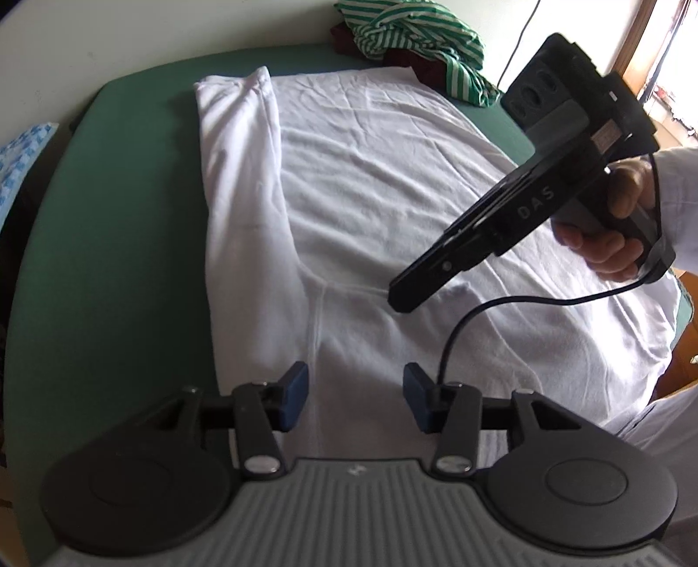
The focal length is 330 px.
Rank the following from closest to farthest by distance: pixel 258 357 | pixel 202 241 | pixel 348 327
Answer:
1. pixel 258 357
2. pixel 348 327
3. pixel 202 241

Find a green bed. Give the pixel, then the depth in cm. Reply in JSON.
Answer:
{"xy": [109, 244], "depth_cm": 21.2}

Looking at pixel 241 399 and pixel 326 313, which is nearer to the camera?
pixel 241 399

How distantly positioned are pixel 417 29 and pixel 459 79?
122 millimetres

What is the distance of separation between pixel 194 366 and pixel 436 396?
0.463ft

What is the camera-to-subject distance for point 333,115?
351mm

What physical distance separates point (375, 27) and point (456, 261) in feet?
1.647

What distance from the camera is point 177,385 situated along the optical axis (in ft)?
0.542

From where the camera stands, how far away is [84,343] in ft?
0.545

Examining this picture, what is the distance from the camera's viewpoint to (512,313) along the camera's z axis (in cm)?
21.0

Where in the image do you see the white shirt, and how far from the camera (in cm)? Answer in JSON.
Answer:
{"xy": [385, 209], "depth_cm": 26.4}

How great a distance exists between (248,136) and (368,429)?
28.8 cm

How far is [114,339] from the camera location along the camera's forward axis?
0.567 feet

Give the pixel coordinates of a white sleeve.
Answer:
(682, 196)

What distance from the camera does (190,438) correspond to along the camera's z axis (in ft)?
0.215

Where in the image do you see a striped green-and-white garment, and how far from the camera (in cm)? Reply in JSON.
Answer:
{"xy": [415, 43], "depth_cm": 44.4}

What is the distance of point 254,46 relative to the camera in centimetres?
51.0

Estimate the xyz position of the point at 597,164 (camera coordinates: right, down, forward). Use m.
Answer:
(0.107, -0.053, 0.104)

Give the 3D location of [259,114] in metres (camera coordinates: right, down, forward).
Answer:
(-0.101, -0.189, 0.322)

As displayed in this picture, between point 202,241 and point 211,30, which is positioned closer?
point 202,241

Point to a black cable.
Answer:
(521, 299)

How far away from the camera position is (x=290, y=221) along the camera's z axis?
238mm
